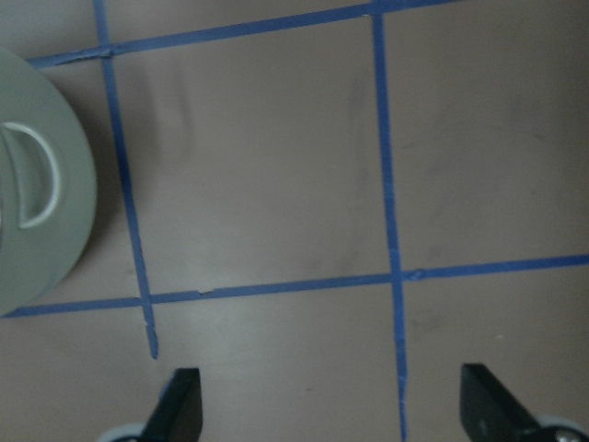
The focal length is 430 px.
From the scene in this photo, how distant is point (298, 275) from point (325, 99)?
0.163 metres

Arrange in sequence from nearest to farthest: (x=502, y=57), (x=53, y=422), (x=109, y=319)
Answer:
(x=502, y=57) < (x=109, y=319) < (x=53, y=422)

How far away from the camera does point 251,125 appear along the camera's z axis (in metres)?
0.382

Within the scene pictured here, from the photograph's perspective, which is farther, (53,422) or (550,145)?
(53,422)

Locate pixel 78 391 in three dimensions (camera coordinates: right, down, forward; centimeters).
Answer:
(-23.3, 18.3, 44.5)

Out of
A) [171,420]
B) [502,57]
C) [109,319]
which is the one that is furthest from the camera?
[109,319]

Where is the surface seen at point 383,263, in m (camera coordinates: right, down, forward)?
(0.077, 0.042, 0.395)

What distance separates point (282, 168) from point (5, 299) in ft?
0.854

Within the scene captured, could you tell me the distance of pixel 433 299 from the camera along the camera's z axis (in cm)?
39.7

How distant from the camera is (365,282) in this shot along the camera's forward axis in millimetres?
399

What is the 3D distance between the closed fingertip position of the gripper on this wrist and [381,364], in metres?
0.274

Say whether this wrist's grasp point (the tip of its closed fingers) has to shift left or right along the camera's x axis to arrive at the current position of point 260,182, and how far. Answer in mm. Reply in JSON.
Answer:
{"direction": "left", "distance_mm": 47}

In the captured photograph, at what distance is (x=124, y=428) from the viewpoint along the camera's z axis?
0.449m

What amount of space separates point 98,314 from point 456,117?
0.388 meters

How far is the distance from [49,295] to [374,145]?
1.156ft

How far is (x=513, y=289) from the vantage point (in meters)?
0.389

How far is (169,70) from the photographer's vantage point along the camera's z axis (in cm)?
38.0

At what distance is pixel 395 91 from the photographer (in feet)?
1.204

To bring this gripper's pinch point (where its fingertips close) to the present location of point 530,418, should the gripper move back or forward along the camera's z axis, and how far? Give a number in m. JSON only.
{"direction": "back", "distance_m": 0.048}

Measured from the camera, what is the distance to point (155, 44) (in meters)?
0.377

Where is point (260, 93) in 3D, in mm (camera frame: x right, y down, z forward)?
(-35, -110, 377)

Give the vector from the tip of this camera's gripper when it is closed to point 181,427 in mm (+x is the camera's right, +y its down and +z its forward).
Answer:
(-44, 0, -39)

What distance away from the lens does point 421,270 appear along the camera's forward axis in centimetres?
39.3

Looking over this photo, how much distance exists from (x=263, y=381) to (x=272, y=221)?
0.164 metres

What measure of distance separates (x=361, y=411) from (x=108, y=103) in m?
0.382

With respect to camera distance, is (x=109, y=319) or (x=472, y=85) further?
(x=109, y=319)

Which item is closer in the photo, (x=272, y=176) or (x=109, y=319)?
(x=272, y=176)
